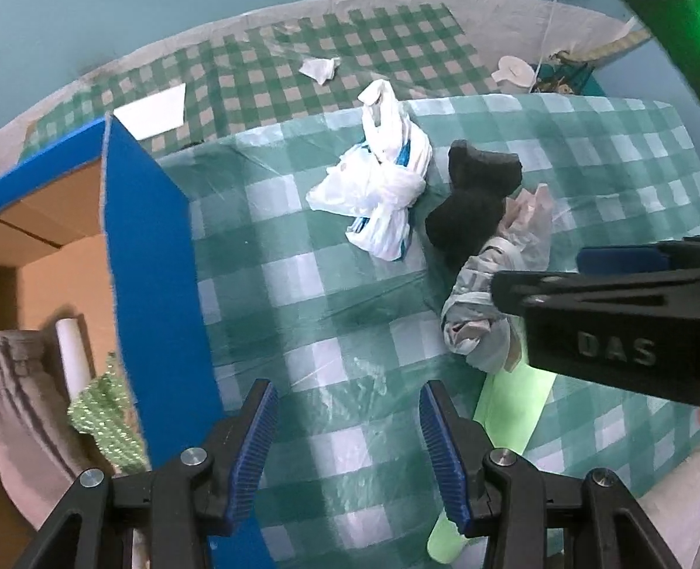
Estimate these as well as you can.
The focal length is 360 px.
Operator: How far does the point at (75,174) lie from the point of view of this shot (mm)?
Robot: About 151 millimeters.
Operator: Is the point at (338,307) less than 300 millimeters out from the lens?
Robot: Yes.
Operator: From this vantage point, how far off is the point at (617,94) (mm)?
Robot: Approximately 906 millimeters.
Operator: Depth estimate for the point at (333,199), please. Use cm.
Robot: The depth is 20.7 centimeters.
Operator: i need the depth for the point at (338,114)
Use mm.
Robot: I'd estimate 251 millimeters.
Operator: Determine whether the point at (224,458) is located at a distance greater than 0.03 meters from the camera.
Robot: Yes.
